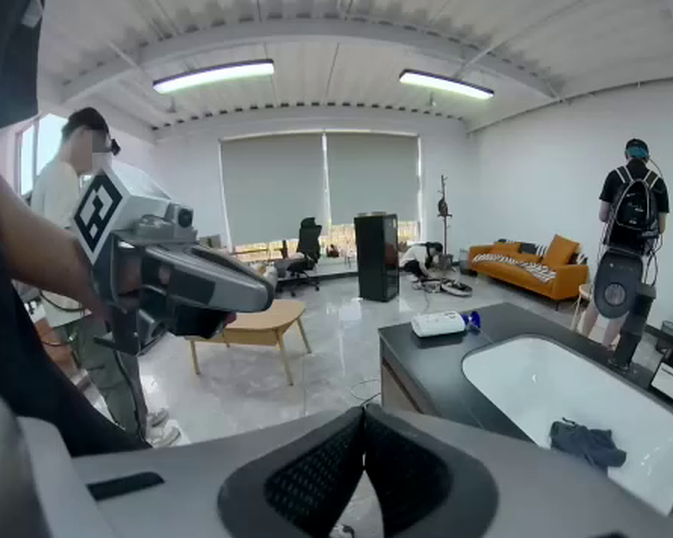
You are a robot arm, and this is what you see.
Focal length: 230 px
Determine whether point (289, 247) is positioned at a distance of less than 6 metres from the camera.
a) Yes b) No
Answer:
a
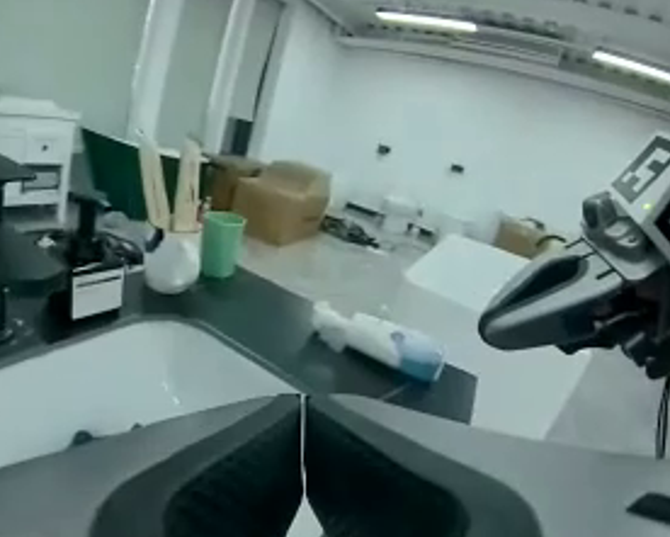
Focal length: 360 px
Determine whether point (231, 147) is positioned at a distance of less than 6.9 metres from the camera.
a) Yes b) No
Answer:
a
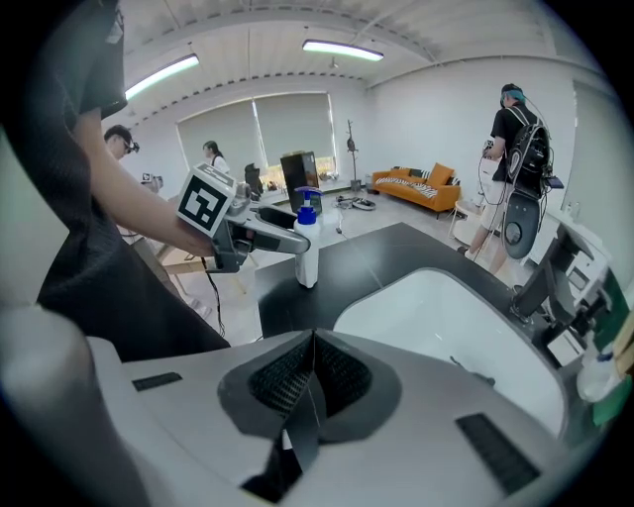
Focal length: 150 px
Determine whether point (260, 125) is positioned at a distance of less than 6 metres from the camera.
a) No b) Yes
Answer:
b
